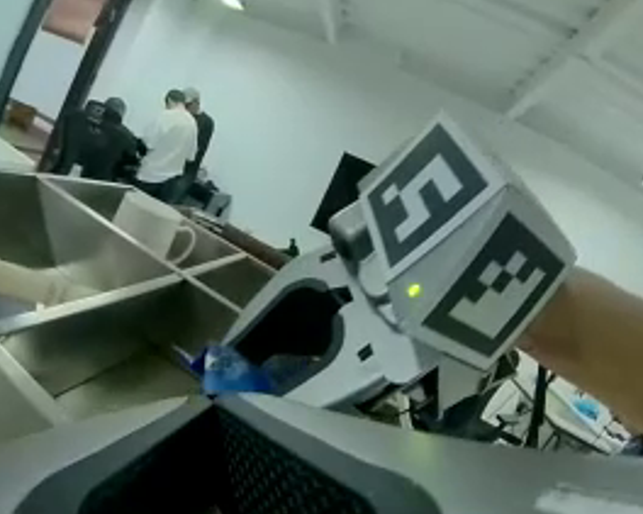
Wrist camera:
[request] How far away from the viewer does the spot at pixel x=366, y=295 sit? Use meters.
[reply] Around 0.182 m
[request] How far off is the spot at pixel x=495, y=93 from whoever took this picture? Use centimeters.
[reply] Around 317.0 cm
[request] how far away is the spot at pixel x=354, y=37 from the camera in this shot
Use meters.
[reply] Around 3.117 m
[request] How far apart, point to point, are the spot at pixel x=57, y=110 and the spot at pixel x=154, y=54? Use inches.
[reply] Around 42.5 in
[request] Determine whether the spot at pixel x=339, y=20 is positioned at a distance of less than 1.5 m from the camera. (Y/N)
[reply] N
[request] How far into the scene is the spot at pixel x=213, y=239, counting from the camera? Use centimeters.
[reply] Around 49.0 cm
